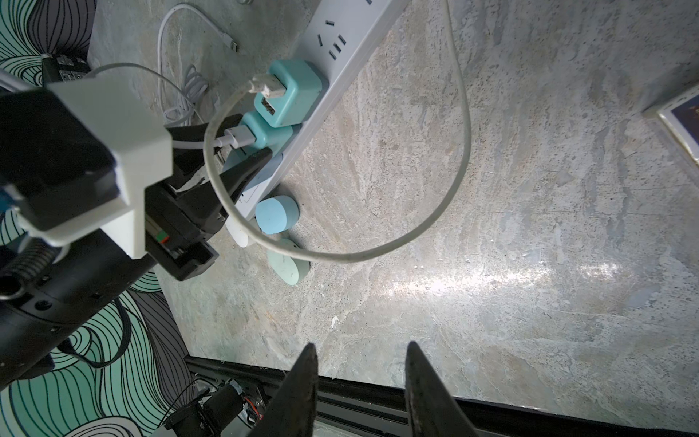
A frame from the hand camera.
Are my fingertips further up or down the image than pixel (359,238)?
In the image, the fingertips appear further down.
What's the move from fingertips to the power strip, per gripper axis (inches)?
You'd move 0.3 inches to the left, 4.8 inches up and 6.3 inches forward.
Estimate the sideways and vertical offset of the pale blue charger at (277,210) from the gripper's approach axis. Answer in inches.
In the end effector's frame, pointing the fingers straight at the pale blue charger at (277,210) calls for a shift of 3.7 inches to the left and 1.4 inches down.
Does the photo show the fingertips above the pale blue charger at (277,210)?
No.
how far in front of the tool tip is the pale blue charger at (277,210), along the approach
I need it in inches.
7.8 inches or so.
